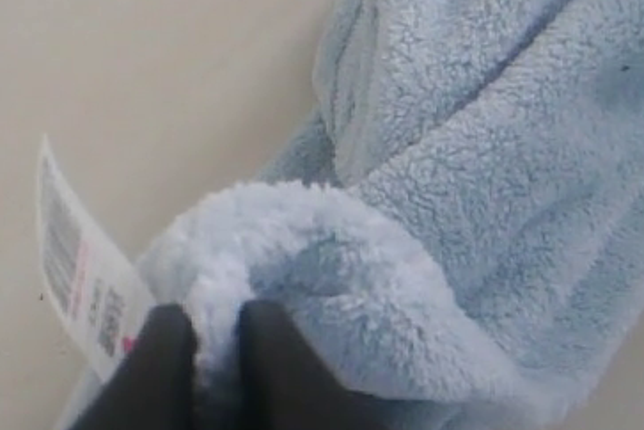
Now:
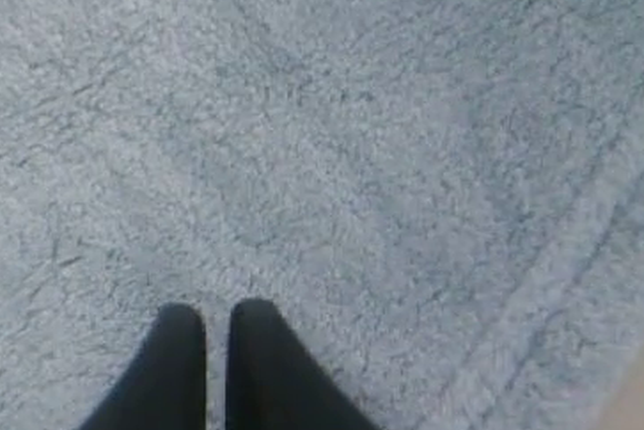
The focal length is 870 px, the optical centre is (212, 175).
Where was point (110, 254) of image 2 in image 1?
hidden
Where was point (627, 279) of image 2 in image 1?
out of view
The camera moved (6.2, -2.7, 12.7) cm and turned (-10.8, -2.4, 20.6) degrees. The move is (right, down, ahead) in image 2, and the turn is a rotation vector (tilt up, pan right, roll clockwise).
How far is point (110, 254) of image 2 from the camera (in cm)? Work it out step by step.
Same point in image 1: hidden, so can't triangulate
Estimated depth ≈ 17.4 cm
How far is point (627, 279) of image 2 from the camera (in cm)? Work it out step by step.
Same point in image 1: out of view, so can't triangulate
Estimated depth ≈ 15.6 cm
